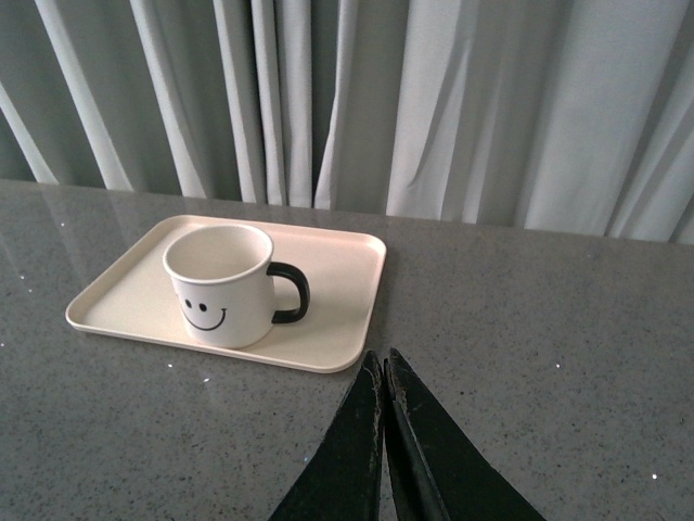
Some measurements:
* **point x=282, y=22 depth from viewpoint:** 19.1 in.
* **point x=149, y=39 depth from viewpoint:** 20.6 in.
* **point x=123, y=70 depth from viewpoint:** 23.4 in.
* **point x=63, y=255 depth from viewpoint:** 21.0 in.
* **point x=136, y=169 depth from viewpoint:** 26.4 in.
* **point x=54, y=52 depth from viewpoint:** 23.7 in.
